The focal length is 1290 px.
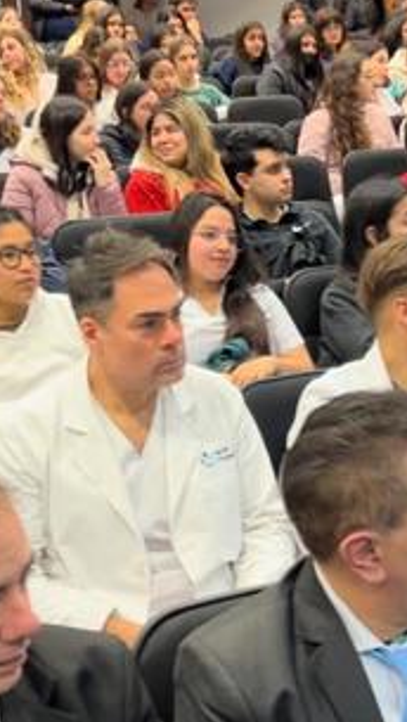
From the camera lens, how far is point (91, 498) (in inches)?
87.3

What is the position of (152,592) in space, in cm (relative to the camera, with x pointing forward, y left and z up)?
(225, 9, -41)

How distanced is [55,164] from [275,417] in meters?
2.60

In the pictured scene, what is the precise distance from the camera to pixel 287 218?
4.23 metres

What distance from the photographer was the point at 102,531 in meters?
2.22

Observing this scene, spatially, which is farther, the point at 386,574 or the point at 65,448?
the point at 65,448

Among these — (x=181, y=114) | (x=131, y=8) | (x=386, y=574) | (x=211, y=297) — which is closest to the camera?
(x=386, y=574)

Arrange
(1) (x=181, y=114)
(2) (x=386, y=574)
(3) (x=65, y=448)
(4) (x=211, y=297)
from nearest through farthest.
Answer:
1. (2) (x=386, y=574)
2. (3) (x=65, y=448)
3. (4) (x=211, y=297)
4. (1) (x=181, y=114)

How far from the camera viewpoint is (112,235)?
2.41 m

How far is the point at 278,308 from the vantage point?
3.43 meters

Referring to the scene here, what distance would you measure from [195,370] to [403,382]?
0.40 m

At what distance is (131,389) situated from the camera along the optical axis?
2291 mm

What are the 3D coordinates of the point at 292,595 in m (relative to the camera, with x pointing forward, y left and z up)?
(1.49, -0.10, -0.27)

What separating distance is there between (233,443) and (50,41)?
9746 mm

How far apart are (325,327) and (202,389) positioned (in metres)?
1.22

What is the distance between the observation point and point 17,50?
22.7 feet

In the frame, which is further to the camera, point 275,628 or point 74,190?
point 74,190

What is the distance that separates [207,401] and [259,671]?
970 mm

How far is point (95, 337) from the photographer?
7.56 ft

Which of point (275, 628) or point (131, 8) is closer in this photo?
point (275, 628)

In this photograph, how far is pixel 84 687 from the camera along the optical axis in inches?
56.3

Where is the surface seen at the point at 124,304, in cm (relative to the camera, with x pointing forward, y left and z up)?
(225, 14, 10)

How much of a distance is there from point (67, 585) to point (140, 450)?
269mm
